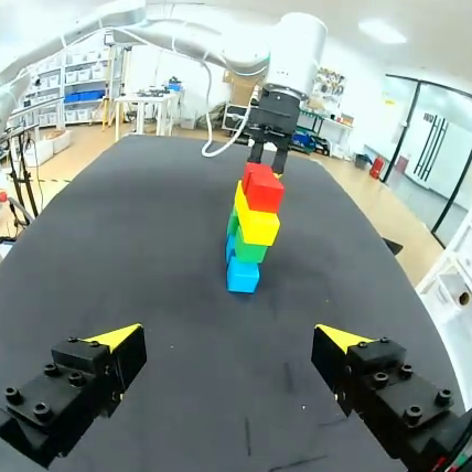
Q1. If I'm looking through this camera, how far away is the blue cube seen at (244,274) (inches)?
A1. 10 in.

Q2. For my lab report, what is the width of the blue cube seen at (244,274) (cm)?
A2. 4 cm.

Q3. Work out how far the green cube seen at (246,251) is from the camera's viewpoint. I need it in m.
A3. 0.25 m.

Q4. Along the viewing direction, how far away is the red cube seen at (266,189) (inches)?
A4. 9 in.

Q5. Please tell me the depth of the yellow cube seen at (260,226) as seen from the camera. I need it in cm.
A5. 23 cm.

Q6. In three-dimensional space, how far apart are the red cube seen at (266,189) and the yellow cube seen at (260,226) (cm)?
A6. 4 cm.

